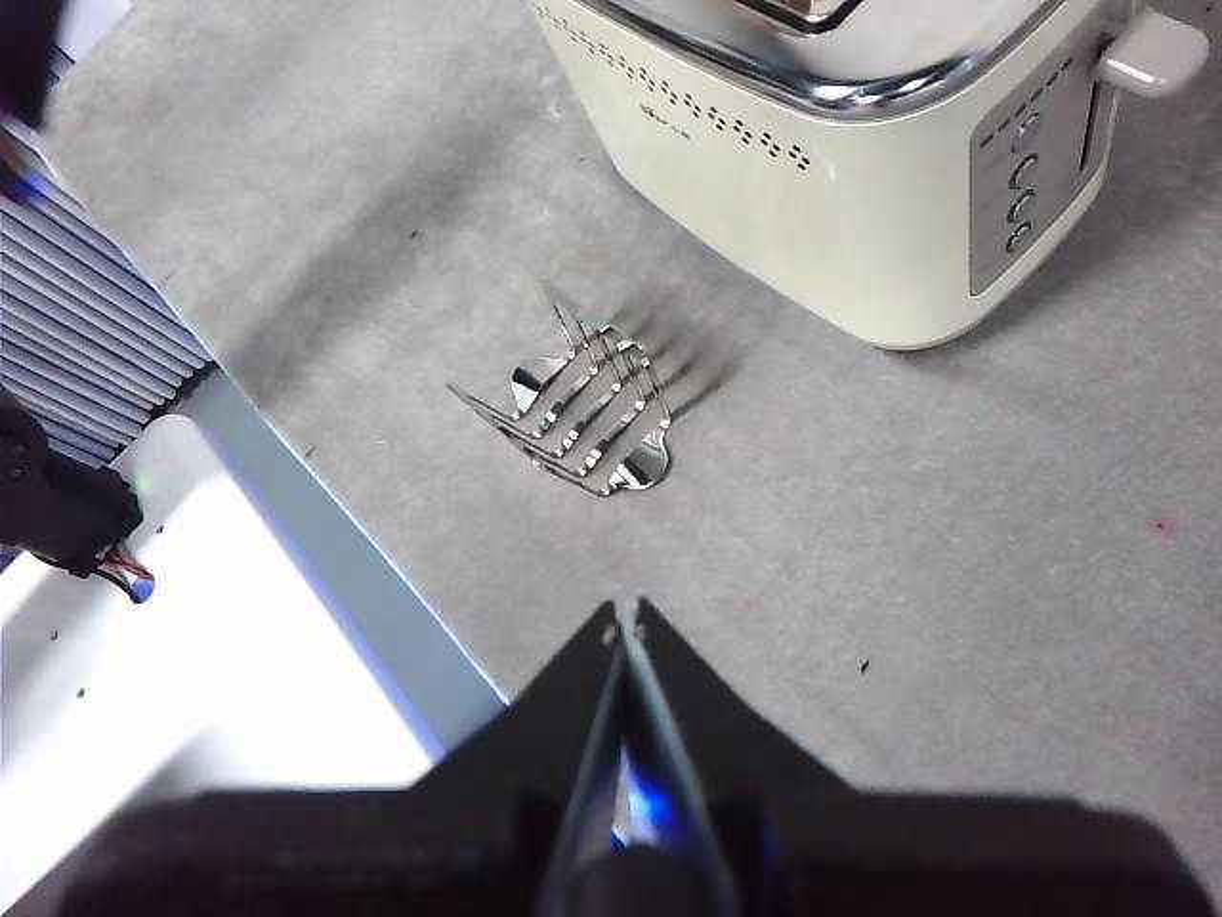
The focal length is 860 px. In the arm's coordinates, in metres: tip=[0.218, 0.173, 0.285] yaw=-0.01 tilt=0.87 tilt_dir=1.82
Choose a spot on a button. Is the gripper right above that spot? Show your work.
Button: at (1028, 167)
Going straight down, the gripper lands at: (814, 809)
Gap right in the image ≈ 0.108 m
Gap up in the image ≈ 0.209 m
Image right, in the arm's axes = (cos(yaw), sin(yaw)) = (cos(-0.01), sin(-0.01)) = (1.000, -0.010)
Image up, in the arm's axes = (-sin(yaw), cos(yaw)) = (0.010, 1.000)
Move = gap right × image right + gap up × image up = 0.108 × (1.000, -0.010) + 0.209 × (0.010, 1.000) = (0.110, 0.208) m
Goal = tip + move = (0.218, 0.173) + (0.110, 0.208) = (0.328, 0.381) m
Length of the move = √(0.110² + 0.208²) = 0.235 m
Lined up (within 0.02 m)? 0.235 ≥ 0.02, so no
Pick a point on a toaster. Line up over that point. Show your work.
Toaster: at (888, 157)
Going straight down, the gripper lands at: (814, 809)
Gap right in the image ≈ 0.056 m
Gap up in the image ≈ 0.187 m
Image right, in the arm's axes = (cos(yaw), sin(yaw)) = (cos(-0.01), sin(-0.01)) = (1.000, -0.010)
Image up, in the arm's axes = (-sin(yaw), cos(yaw)) = (0.010, 1.000)
Move = gap right × image right + gap up × image up = 0.056 × (1.000, -0.010) + 0.187 × (0.010, 1.000) = (0.058, 0.186) m
Goal = tip + move = (0.218, 0.173) + (0.058, 0.186) = (0.276, 0.359) m
Length of the move = √(0.058² + 0.186²) = 0.195 m
Lined up before the move (within 0.02 m)? 0.195 ≥ 0.02, so no
